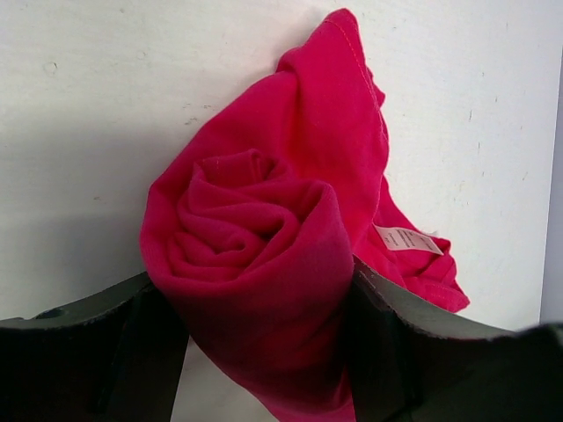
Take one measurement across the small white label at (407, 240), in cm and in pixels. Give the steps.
True size ~ 1.5 cm
Opposite edges: (407, 250), (409, 229)
Apparent size = sqrt((409 - 407)**2 + (250 - 229)**2) = 21 px
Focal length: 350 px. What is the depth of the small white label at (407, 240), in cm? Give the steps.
Distance from the camera = focal length * true size / apparent size = 350 * 1.5 / 21 = 25.0 cm
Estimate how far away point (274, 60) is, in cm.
16.8
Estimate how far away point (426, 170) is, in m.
0.272
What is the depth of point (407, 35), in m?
0.237
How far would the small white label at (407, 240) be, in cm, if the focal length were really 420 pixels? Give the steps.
Distance from the camera = focal length * true size / apparent size = 420 * 1.5 / 21 = 30.0 cm
